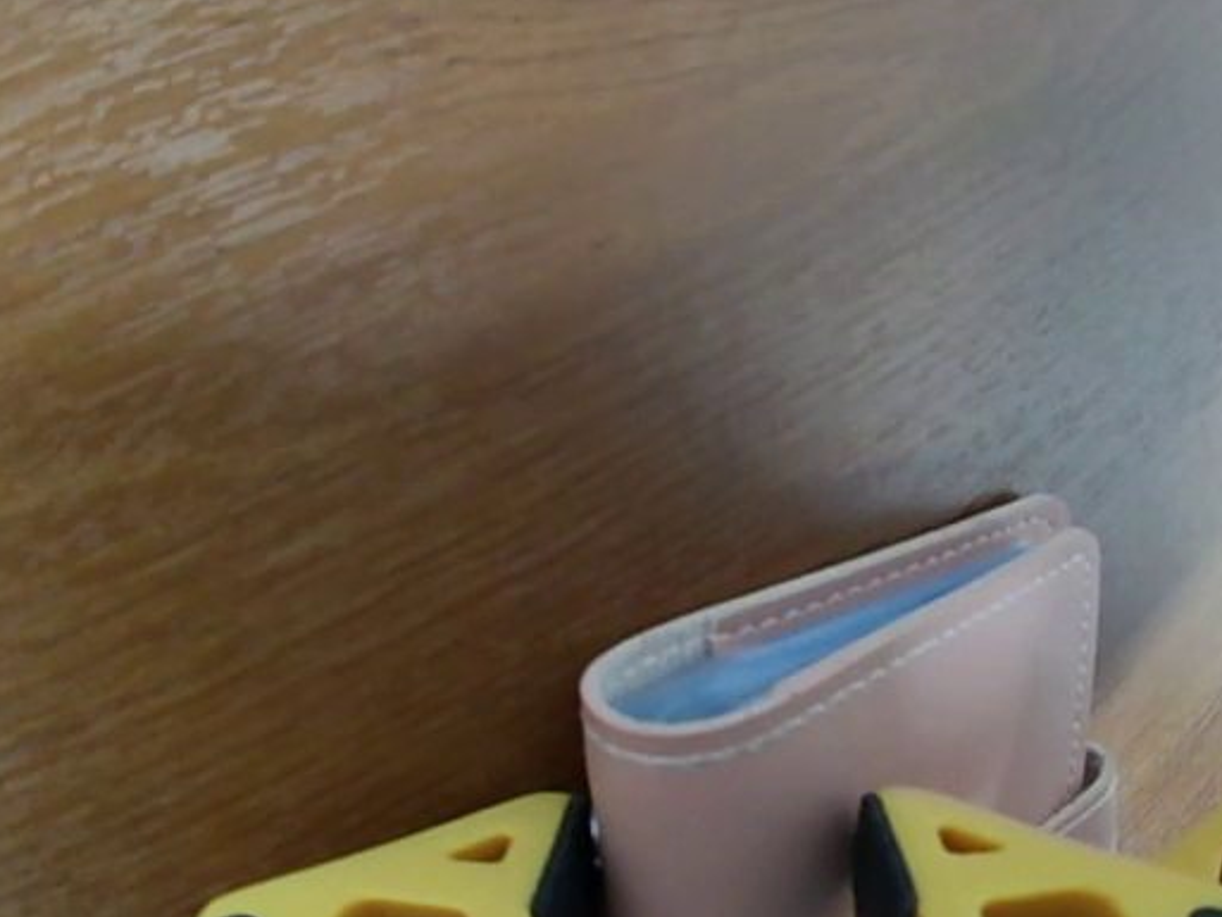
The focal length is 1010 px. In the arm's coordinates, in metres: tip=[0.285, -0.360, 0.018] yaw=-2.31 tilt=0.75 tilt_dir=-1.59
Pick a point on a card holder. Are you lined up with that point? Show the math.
Card holder: at (875, 715)
Going straight down, the gripper lands at: (761, 812)
Offset right in the image ≈ 0.007 m
Offset up in the image ≈ 0.012 m
Image right, in the arm's axes = (cos(yaw), sin(yaw)) = (cos(-2.31), sin(-2.31)) = (-0.674, -0.739)
Image up, in the arm's axes = (-sin(yaw), cos(yaw)) = (0.739, -0.674)
Move = offset right × image right + offset up × image up = 0.007 × (-0.674, -0.739) + 0.012 × (0.739, -0.674) = (0.004, -0.013) m
Target = tip + move = (0.285, -0.360) + (0.004, -0.013) = (0.289, -0.373) m
Distance to move = √(0.004² + (-0.013)²) = 0.014 m
Lined up (within 0.02 m)? 0.014 < 0.02, so yes
